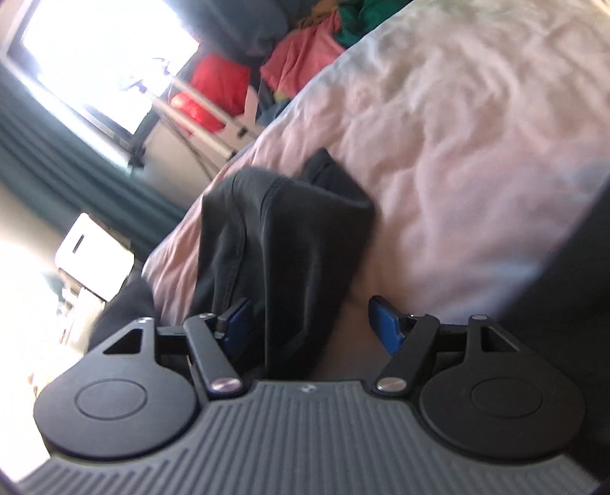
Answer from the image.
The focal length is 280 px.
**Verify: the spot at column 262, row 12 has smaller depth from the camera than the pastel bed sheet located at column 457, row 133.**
No.

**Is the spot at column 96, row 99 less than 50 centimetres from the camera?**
No.

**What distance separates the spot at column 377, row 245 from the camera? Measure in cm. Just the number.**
18.1

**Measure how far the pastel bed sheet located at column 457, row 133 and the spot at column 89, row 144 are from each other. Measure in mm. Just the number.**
1849

